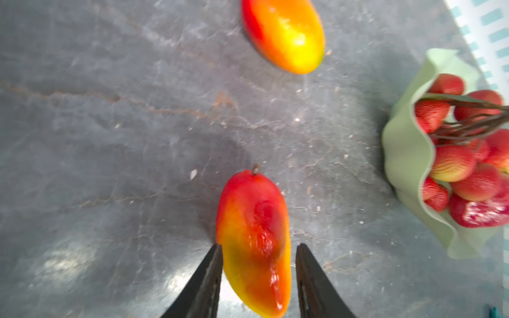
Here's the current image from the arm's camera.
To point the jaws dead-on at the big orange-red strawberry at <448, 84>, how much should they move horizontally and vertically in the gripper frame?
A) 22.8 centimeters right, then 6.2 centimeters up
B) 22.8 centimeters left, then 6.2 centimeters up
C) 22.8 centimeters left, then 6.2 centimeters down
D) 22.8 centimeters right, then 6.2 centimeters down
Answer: A
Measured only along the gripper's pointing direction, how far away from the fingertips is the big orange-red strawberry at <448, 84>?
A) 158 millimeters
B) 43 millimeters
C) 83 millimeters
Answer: A
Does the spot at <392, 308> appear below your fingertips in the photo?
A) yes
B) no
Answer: A
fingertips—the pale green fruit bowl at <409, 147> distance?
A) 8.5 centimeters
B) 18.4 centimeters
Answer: B
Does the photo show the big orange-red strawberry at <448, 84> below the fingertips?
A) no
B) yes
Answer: A
